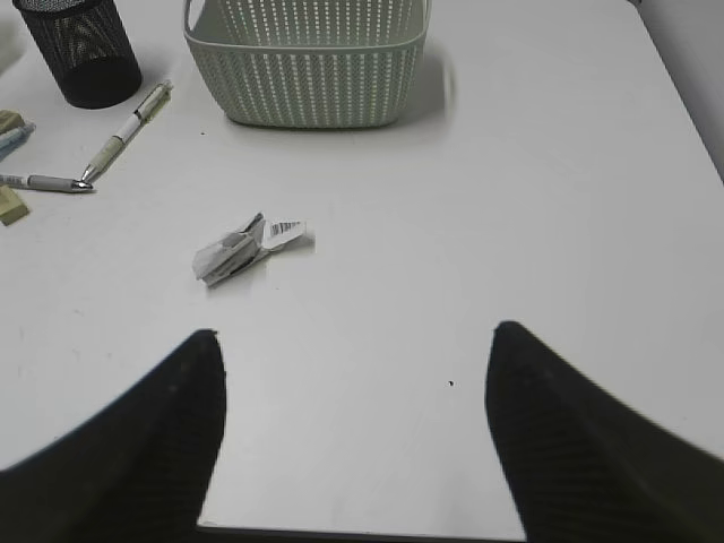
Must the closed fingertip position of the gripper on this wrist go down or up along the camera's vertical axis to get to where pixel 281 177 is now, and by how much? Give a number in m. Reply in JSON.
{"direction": "up", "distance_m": 0.089}

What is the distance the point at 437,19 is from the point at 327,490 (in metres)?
0.512

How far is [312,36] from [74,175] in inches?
10.66

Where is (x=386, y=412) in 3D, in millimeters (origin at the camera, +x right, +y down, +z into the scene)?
(14, 100, 345)

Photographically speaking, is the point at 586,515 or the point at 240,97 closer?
the point at 586,515

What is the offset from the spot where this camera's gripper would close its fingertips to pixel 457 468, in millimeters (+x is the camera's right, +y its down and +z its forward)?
(55, 101, 201)

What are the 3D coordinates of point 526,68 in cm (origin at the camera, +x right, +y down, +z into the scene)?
(16.4, -18.4, 56.4)

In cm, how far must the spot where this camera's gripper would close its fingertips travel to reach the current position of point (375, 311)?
27.0

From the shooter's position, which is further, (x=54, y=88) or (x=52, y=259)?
(x=54, y=88)

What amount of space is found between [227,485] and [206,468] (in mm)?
239

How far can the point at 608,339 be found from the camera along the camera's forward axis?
37.1cm

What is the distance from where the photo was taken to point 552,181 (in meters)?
0.464

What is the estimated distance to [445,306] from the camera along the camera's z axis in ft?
1.283

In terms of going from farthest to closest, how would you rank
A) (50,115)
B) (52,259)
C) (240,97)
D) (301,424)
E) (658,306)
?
(50,115), (240,97), (52,259), (658,306), (301,424)

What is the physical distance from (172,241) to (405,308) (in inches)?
7.54

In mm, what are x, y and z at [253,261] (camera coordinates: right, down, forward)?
(-83, 8, 420)

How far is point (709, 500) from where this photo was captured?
2.39 inches

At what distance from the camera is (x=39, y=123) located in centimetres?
53.2

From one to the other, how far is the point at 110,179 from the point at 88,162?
35 millimetres

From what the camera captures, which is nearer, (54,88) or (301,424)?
(301,424)

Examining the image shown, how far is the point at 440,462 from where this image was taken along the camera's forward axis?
0.325m

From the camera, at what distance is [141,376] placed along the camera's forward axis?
1.203 feet

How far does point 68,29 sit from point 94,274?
22.5 centimetres

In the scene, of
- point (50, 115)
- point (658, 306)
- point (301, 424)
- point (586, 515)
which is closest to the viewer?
point (586, 515)

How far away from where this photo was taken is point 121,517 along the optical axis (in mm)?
70

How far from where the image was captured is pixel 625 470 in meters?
0.069

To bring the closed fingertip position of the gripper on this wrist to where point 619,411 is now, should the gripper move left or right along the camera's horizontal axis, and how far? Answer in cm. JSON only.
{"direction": "right", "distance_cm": 4.0}
